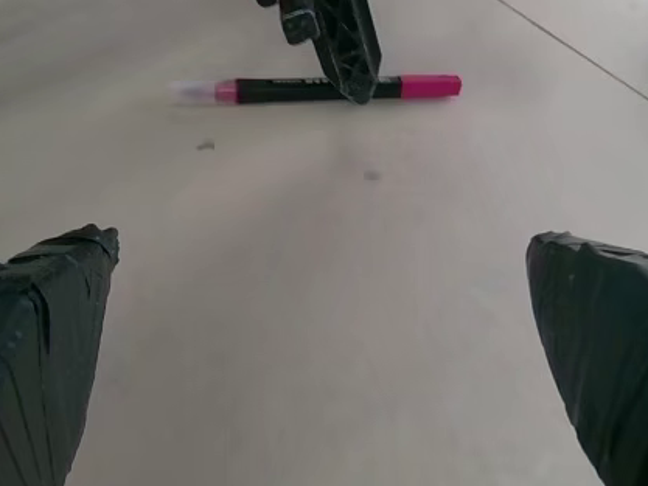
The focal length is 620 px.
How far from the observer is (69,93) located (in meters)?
0.258

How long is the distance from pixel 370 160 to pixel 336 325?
77mm

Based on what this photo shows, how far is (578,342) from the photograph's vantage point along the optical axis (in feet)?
0.295

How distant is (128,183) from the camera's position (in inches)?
9.35

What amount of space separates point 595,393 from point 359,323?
138 millimetres

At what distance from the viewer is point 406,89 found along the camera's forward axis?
273 mm

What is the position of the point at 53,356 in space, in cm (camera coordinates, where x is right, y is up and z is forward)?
(-3.3, -1.4, 7.2)

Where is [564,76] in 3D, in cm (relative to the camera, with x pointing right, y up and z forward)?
(11.6, 8.1, 30.5)

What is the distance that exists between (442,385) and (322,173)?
0.095 meters

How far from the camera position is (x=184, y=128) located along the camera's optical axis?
0.840ft

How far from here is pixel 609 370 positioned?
82 millimetres

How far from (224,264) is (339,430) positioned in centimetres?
7.1

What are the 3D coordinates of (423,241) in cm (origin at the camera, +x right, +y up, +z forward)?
(3.8, 0.1, 24.3)

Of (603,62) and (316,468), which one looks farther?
(603,62)

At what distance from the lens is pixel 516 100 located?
29.1cm

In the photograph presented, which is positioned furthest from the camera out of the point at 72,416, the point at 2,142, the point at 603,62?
the point at 603,62

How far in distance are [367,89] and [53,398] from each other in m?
0.207

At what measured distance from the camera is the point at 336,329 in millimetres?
219

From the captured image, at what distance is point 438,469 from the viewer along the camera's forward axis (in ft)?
0.657

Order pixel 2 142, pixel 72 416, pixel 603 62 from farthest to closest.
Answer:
pixel 603 62
pixel 2 142
pixel 72 416

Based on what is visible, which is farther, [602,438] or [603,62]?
[603,62]

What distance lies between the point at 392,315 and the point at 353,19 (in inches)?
4.47

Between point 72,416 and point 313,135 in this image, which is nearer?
point 72,416
